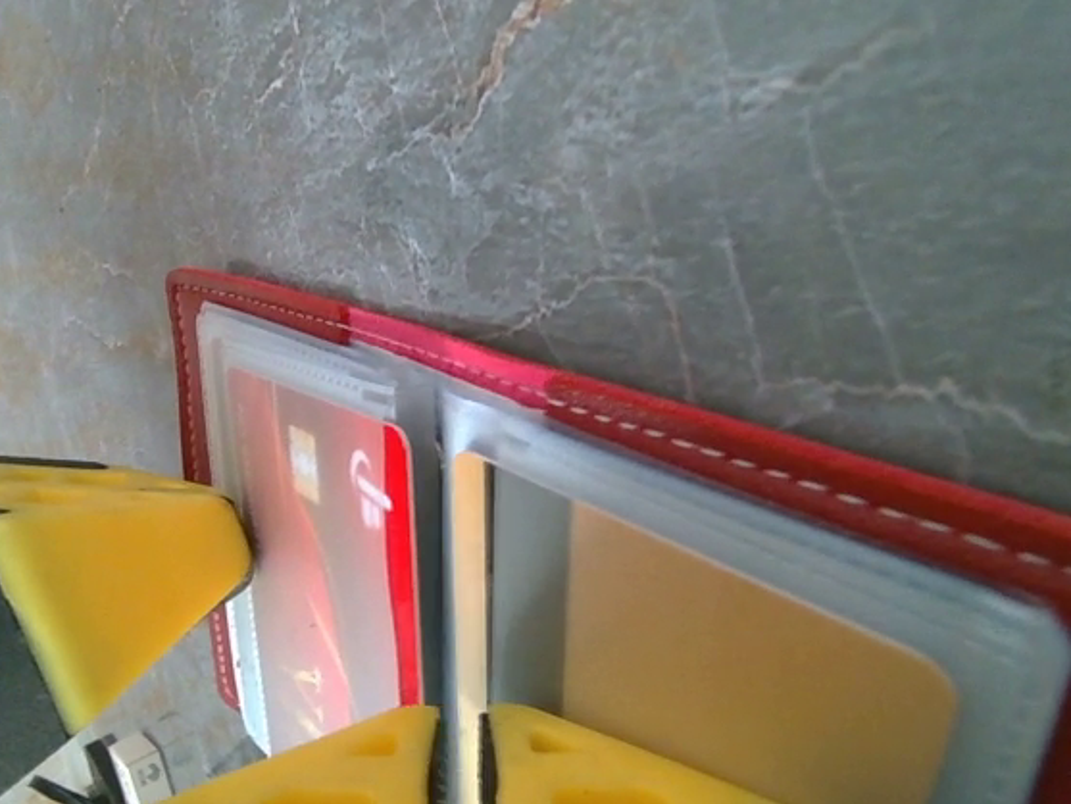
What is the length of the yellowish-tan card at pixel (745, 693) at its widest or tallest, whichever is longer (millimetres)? Lengthwise, the yellowish-tan card at pixel (745, 693) comes in at around 35 millimetres.
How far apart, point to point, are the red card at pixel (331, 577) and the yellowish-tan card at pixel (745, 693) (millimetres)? Straight-line distance, the red card at pixel (331, 577) to the yellowish-tan card at pixel (745, 693): 66 millimetres.
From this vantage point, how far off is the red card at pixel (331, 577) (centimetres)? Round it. The red card at pixel (331, 577) sits 11 centimetres from the camera.
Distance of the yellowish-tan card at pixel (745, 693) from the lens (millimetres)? The estimated depth of the yellowish-tan card at pixel (745, 693) from the camera is 66 millimetres.
